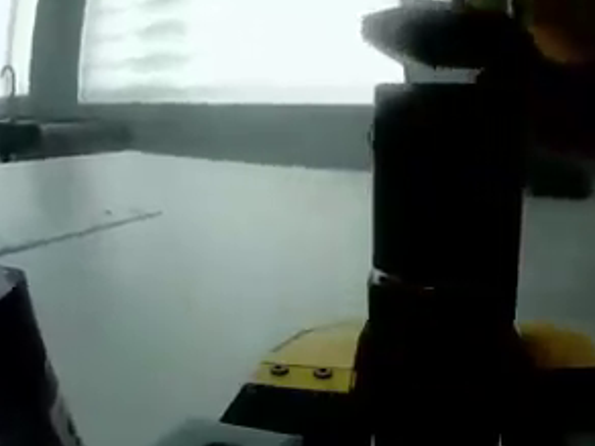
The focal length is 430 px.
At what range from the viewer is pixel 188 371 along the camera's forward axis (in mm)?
215

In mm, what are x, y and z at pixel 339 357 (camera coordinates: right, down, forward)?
(9, 34, 105)

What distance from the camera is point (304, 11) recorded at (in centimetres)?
127.5

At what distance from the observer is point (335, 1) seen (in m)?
1.22

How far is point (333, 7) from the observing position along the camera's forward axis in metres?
1.22

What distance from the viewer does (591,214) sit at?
0.44 meters

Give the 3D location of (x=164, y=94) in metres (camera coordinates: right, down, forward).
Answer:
(-0.563, -0.485, 1.649)

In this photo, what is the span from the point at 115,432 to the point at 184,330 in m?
0.10

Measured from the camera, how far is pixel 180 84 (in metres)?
1.60

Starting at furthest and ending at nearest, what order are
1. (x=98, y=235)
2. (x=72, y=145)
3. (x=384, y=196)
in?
(x=72, y=145) > (x=98, y=235) > (x=384, y=196)

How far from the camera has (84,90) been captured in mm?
1943

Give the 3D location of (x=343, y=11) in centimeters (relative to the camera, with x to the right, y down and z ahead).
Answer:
(11.9, -64.5, 120.9)

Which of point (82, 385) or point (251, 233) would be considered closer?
point (82, 385)

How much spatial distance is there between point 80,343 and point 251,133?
1.29 m

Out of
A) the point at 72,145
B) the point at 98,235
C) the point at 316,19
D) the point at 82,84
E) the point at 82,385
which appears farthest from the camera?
the point at 82,84

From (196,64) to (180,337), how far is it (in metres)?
1.48

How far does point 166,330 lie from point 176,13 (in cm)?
162.2

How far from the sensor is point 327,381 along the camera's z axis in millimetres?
95

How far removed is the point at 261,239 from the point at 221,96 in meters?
1.20

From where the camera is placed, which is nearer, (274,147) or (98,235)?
(98,235)

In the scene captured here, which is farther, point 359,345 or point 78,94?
point 78,94

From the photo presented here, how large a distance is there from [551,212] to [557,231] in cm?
8.1

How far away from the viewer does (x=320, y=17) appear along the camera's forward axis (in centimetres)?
125.2
